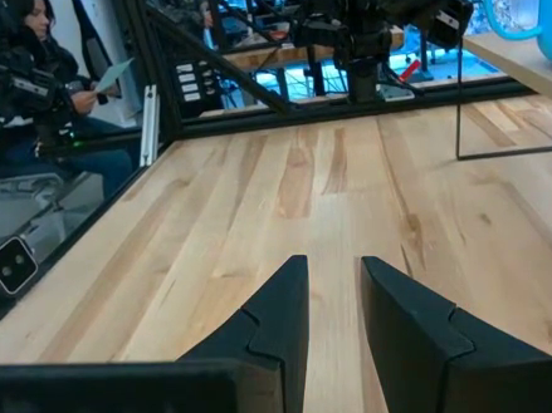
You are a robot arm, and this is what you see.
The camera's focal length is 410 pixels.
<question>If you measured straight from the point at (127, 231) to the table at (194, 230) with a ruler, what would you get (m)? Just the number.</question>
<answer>0.088</answer>
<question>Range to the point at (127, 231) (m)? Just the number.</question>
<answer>0.498</answer>
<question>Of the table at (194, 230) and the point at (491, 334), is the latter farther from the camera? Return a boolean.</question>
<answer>False</answer>
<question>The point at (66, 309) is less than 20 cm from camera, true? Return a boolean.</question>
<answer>False</answer>
